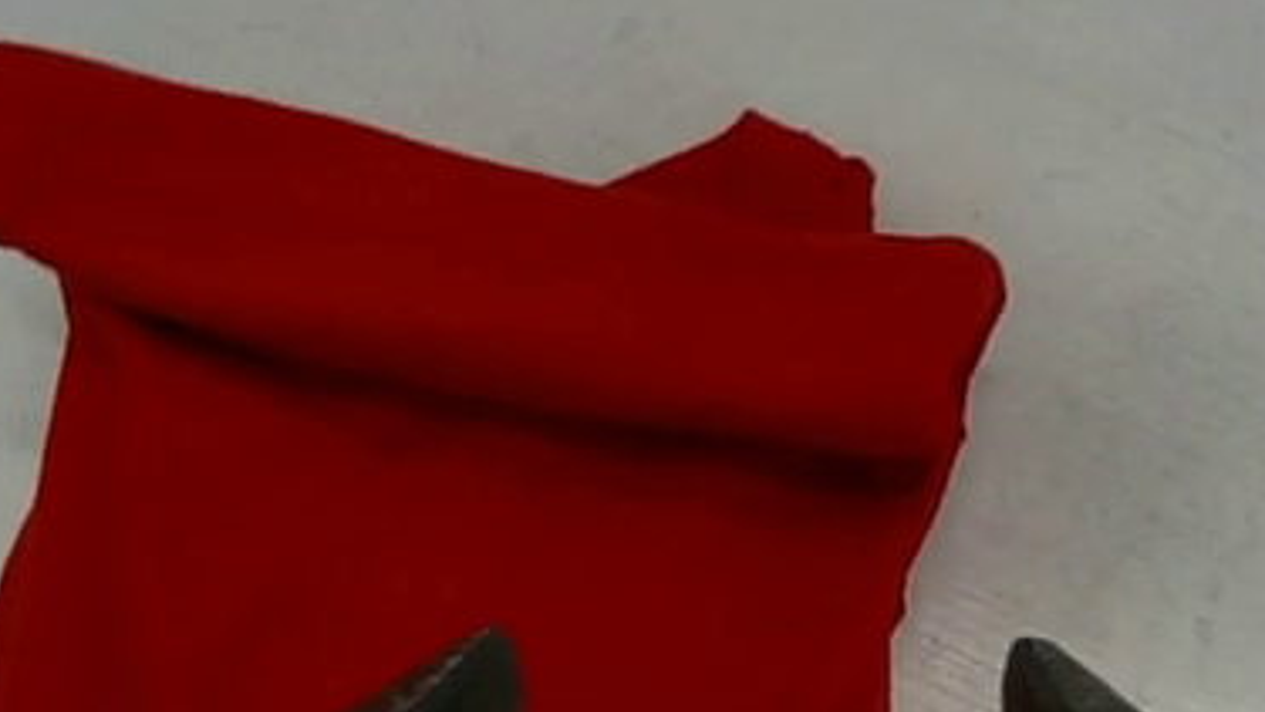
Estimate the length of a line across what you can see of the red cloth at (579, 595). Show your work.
Real span ≈ 17.4 cm
Opposite edges: (18, 542), (891, 625)
Span in the image = √((891 - 18)² + (625 - 542)²) = 877 px
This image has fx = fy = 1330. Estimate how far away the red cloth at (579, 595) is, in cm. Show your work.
Distance from the camera = focal length × real span / span in the image = 1330 × 17.4 / 877 = 26.4 cm
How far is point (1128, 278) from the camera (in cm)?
30.1
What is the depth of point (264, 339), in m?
0.252
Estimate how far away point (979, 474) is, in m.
0.294
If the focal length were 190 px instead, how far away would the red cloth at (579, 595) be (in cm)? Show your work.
Distance from the camera = focal length × real span / span in the image = 190 × 17.4 / 877 = 3.8 cm
